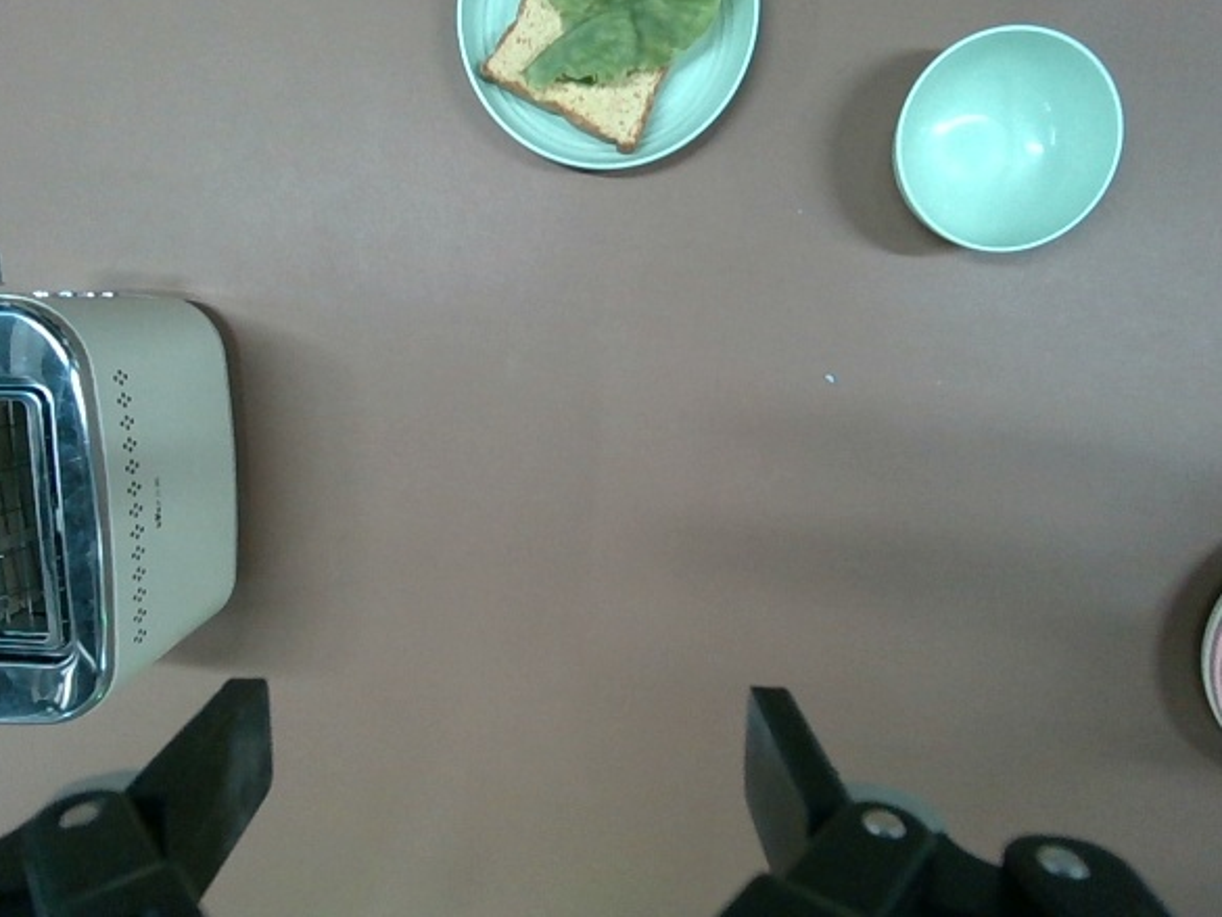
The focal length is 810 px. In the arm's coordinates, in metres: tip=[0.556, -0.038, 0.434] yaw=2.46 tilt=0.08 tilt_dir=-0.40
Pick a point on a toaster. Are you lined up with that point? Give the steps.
Toaster: pixel (78, 406)
Spot straight below the gripper: (593, 442)
Error right in the image ~ -0.278 m
Error up in the image ~ 0.045 m
Image right, in the arm's axes = (cos(yaw), sin(yaw)) = (cos(2.46), sin(2.46)) = (-0.777, 0.630)
Image up, in the arm's axes = (-sin(yaw), cos(yaw)) = (-0.630, -0.777)
Move = error right * image right + error up * image up = -0.278 * (-0.777, 0.630) + 0.045 * (-0.630, -0.777) = (0.188, -0.210) m
Target = tip + move = (0.556, -0.038) + (0.188, -0.210) = (0.744, -0.248) m
Length of the move = sqrt(0.188**2 + (-0.210)**2) = 0.282 m
Lined up (within 0.02 m)? 0.282 >= 0.02, so no
